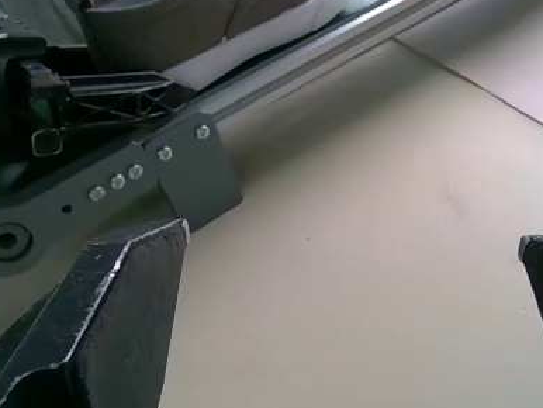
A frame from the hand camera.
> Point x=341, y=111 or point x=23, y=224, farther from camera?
point x=341, y=111
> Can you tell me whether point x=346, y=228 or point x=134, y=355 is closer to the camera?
point x=134, y=355
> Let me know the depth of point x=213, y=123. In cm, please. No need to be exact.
29 cm
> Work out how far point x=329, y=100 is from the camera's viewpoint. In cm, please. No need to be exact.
37 cm
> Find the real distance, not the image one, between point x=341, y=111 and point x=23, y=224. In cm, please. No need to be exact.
20 cm
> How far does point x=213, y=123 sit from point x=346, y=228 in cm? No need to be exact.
9 cm
